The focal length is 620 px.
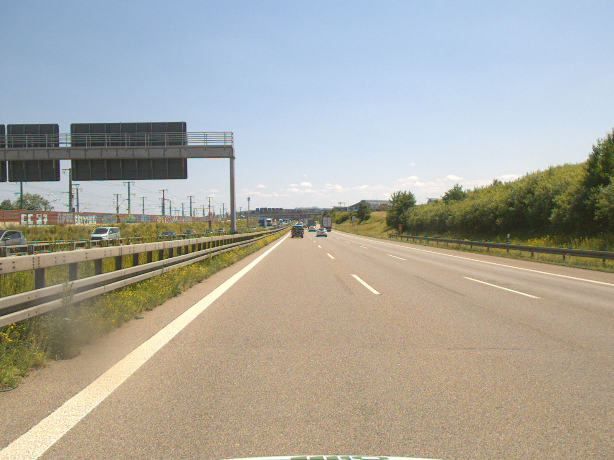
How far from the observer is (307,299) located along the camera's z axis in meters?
13.8

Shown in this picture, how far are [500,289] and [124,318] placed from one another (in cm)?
1058

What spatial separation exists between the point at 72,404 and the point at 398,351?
409 cm

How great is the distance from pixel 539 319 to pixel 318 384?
20.6ft

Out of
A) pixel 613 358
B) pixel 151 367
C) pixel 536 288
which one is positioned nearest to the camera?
pixel 151 367

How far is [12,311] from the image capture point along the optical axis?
709cm

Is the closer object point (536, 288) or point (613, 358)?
point (613, 358)

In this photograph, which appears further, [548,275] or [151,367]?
[548,275]

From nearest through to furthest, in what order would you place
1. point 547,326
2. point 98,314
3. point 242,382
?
point 242,382 → point 98,314 → point 547,326

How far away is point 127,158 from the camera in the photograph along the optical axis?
156 feet

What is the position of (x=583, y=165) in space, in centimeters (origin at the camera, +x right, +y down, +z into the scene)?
(2638, -584, 5918)

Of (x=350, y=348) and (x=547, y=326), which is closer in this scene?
(x=350, y=348)

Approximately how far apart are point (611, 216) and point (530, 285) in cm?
3155

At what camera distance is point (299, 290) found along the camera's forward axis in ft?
52.1

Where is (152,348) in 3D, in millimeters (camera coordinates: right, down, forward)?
(-1974, 1451, 7942)

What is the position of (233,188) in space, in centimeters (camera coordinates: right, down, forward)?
(-563, -304, 4750)

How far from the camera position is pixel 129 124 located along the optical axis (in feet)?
159

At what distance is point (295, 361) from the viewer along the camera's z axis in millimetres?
7292

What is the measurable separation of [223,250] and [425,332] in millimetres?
19146

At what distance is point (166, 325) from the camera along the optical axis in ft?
32.2

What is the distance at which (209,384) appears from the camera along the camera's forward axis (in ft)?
20.4

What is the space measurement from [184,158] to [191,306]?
36.6 metres

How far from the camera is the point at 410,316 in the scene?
445 inches
